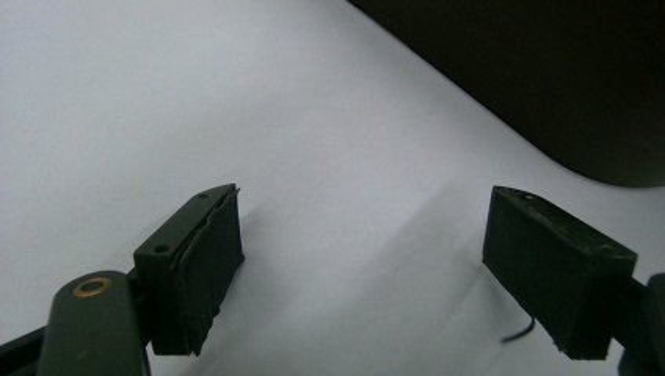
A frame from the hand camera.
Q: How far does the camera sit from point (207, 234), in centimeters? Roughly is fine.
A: 7 centimeters
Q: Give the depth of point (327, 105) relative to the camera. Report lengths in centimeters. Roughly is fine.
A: 14 centimeters
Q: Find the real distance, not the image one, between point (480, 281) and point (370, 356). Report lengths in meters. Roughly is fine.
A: 0.04 meters
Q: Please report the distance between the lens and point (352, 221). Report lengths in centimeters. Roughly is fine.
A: 12 centimeters
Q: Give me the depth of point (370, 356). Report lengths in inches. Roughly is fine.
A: 4 inches
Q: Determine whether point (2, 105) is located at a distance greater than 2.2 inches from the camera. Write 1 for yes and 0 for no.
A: 1
